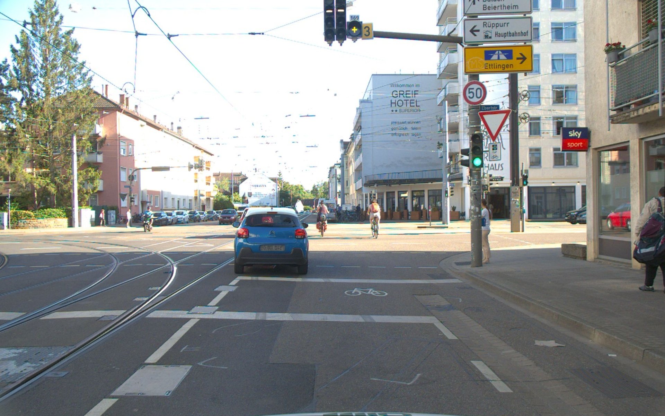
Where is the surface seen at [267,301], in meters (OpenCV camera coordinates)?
(-1.19, 1.55, 9.45)

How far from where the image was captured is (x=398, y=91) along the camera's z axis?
2549 inches

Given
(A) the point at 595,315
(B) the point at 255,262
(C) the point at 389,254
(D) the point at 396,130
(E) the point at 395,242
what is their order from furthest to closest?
(D) the point at 396,130 > (E) the point at 395,242 > (C) the point at 389,254 > (B) the point at 255,262 > (A) the point at 595,315

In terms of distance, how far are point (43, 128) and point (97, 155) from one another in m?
7.18

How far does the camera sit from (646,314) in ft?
23.4

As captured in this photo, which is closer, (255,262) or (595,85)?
(255,262)

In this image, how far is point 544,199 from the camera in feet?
176

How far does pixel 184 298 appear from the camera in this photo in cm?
949

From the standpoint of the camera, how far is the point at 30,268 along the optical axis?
49.3 ft

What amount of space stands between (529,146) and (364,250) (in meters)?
37.7

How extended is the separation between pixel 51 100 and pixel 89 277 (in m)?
42.1

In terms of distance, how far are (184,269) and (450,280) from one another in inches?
254

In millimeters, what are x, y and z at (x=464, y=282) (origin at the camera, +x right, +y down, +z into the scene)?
(2699, 1573, 11931)

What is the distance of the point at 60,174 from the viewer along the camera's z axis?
53.5m

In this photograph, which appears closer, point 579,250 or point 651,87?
point 651,87

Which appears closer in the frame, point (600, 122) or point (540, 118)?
point (600, 122)

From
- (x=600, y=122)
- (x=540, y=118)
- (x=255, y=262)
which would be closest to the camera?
(x=255, y=262)

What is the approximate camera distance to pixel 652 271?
8762 millimetres

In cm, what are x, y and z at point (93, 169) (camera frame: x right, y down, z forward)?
(-2376, -327, 5431)

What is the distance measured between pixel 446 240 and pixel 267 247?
1345 centimetres

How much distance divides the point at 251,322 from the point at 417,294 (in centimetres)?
394

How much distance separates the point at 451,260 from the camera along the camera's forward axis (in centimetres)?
1631

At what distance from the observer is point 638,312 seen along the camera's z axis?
7313 millimetres
